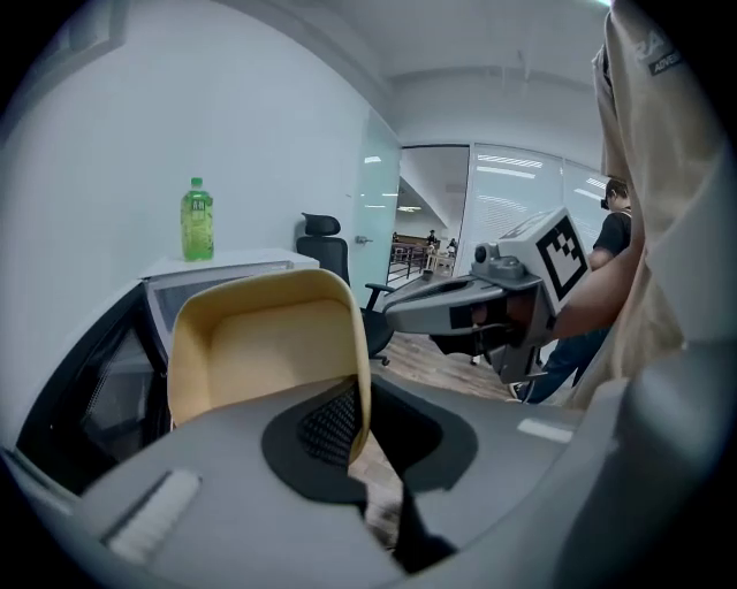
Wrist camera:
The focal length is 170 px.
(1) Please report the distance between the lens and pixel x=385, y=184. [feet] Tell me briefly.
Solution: The depth of pixel x=385, y=184 is 5.9 feet.
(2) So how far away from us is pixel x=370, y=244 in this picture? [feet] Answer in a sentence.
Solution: Relative to the camera, pixel x=370, y=244 sits at a depth of 6.1 feet.
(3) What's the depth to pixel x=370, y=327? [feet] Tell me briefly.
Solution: The camera's distance to pixel x=370, y=327 comes out to 4.0 feet.
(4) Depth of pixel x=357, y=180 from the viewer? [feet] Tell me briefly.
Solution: Pixel x=357, y=180 appears at a camera distance of 4.8 feet.
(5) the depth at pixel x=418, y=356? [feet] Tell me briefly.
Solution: From the lens, pixel x=418, y=356 is about 5.4 feet away.
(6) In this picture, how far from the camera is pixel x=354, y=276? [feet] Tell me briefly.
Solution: Measured from the camera, pixel x=354, y=276 is 5.8 feet away.
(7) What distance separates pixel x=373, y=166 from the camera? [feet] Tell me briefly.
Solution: Pixel x=373, y=166 has a depth from the camera of 5.1 feet.
